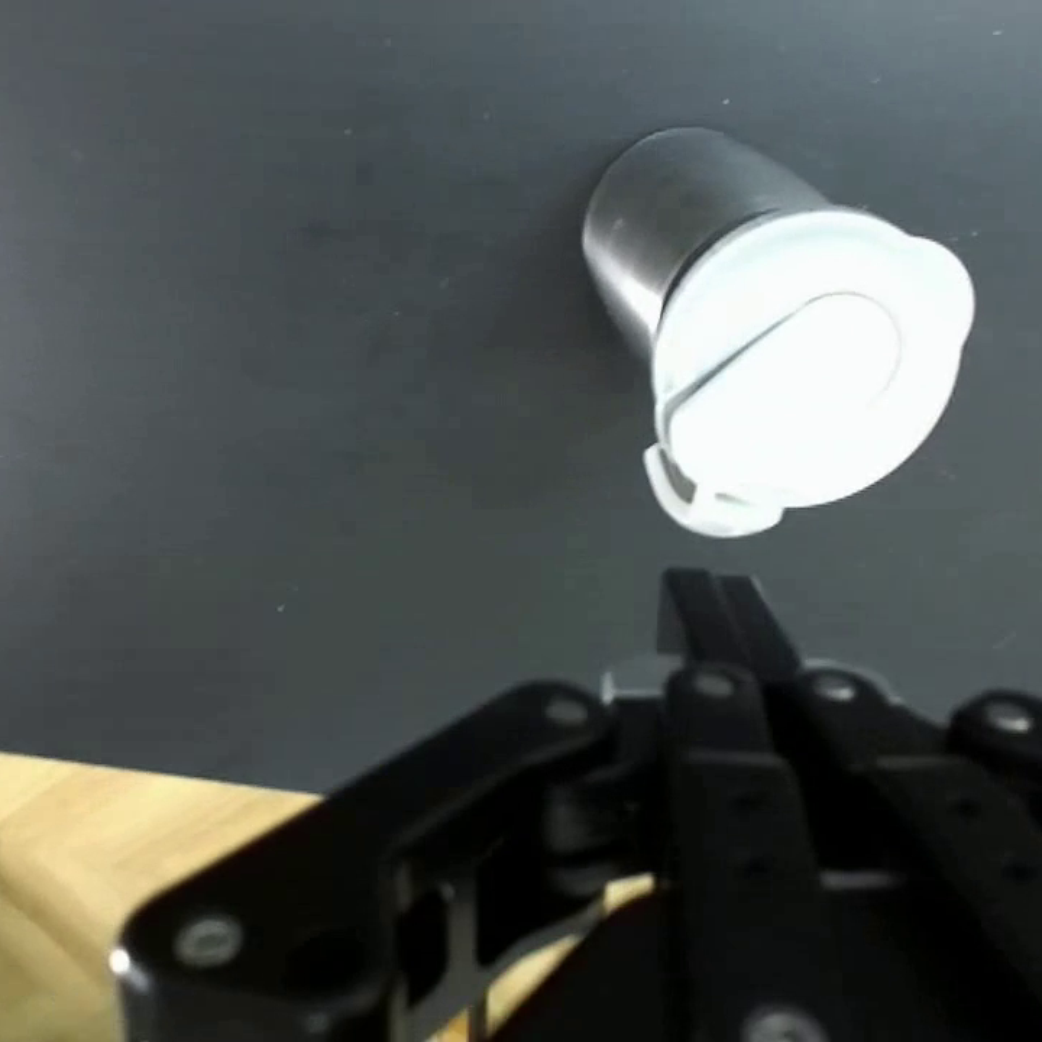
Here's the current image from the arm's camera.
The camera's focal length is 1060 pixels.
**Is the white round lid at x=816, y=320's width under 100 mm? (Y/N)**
Y

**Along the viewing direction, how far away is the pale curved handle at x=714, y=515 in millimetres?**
348 mm

